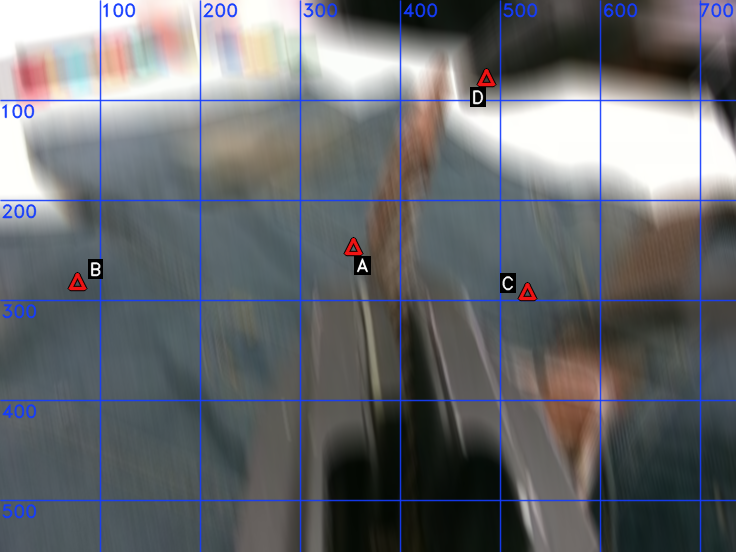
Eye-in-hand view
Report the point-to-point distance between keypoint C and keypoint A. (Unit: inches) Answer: 4 inches
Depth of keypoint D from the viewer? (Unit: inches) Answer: 5 inches
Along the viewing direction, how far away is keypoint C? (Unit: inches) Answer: 10 inches
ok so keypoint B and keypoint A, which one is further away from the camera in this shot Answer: keypoint A
